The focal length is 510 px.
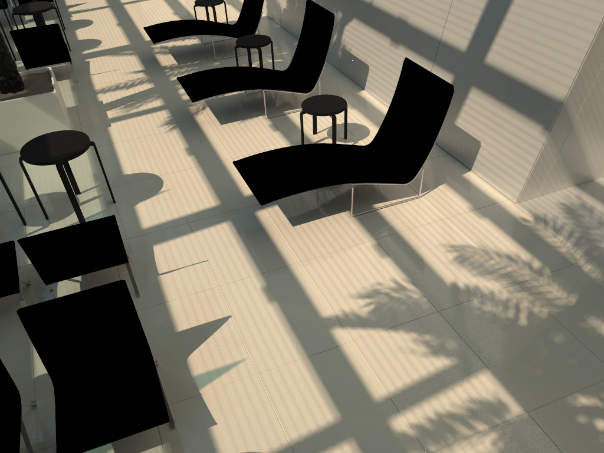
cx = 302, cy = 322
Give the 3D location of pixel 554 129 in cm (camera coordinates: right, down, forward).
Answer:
(244, -186, 497)

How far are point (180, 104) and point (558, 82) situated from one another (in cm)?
520

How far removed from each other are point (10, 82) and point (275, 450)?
6131 millimetres

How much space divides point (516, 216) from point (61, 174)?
461 centimetres

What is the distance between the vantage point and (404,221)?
535 centimetres

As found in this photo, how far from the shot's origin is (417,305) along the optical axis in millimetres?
4465

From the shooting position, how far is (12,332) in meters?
4.46

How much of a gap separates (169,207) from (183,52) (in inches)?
201

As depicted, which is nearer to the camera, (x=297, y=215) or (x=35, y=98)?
(x=297, y=215)

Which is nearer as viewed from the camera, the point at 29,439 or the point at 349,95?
the point at 29,439

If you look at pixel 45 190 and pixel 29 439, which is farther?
pixel 45 190

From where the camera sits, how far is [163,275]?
16.1 feet

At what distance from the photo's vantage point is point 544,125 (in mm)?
5012

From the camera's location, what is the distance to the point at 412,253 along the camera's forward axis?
4.96m

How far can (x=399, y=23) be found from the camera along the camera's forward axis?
6776 mm

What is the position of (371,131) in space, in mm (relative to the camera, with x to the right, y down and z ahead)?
(916, -2523, 6794)

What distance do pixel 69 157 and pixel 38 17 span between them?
6.39 metres

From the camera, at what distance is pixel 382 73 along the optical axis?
23.9 ft

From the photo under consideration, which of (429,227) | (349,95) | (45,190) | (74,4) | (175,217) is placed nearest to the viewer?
(429,227)

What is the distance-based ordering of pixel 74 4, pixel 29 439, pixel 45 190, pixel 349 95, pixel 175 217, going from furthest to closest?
pixel 74 4
pixel 349 95
pixel 45 190
pixel 175 217
pixel 29 439

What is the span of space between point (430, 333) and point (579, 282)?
1.52 meters

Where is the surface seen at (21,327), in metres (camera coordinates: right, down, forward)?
(-2.45, 0.05, 4.50)

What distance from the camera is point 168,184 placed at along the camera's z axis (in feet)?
19.9
